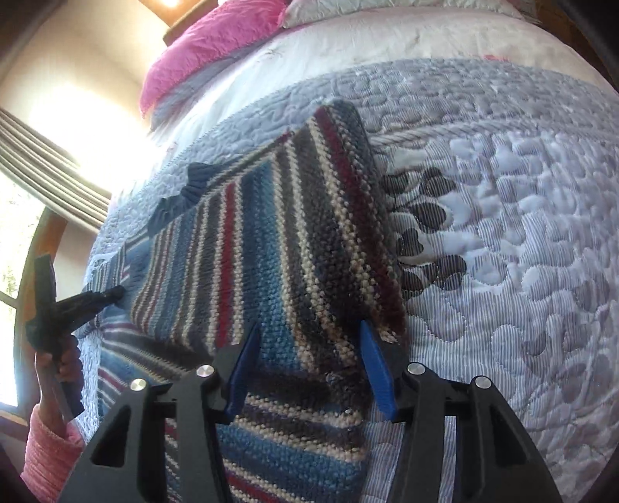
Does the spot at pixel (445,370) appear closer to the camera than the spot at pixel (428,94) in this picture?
yep
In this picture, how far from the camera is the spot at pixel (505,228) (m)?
0.103 m
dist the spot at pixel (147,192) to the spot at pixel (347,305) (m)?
0.517 m
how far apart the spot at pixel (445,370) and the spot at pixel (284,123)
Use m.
0.261 m
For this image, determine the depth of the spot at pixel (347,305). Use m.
0.111 m
